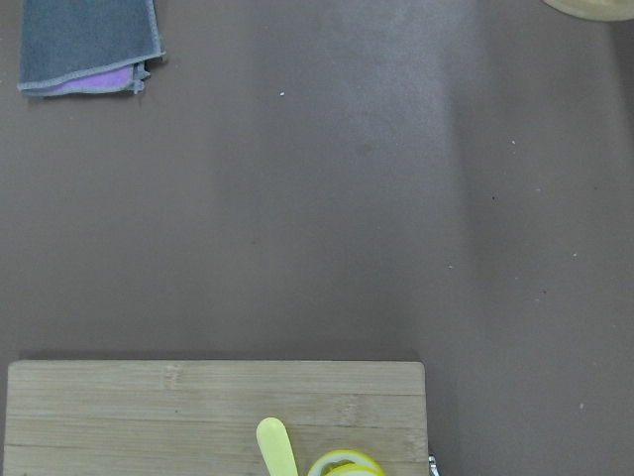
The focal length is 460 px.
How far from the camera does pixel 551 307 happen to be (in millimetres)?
325

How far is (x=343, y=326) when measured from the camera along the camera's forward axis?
347mm

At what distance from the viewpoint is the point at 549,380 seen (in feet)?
1.051

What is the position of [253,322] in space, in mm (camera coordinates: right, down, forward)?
(-51, 68, 359)

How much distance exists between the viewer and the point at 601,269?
1.059 ft

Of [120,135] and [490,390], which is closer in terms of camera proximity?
[490,390]

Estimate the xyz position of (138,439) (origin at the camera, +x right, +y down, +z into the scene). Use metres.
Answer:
(-0.136, 0.154, 0.346)

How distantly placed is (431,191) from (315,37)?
160 mm

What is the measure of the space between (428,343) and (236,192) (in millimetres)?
190

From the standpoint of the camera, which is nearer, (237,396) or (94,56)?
(237,396)

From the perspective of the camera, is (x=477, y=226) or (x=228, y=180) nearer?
(x=477, y=226)

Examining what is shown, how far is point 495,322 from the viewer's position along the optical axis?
33.0 cm

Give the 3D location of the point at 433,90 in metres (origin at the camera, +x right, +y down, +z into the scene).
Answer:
(0.089, -0.113, 0.356)

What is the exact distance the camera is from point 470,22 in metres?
0.357

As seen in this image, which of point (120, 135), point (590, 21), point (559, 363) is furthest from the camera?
point (120, 135)

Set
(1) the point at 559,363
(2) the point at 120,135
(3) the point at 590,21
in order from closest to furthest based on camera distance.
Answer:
(1) the point at 559,363, (3) the point at 590,21, (2) the point at 120,135

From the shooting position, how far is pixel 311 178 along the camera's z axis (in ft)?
1.194

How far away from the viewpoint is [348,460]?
12.27 inches

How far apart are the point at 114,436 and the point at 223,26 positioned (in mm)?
344

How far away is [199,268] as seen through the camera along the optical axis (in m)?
0.371

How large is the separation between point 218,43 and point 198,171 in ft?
0.367

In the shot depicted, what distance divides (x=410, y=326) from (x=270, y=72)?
233 millimetres
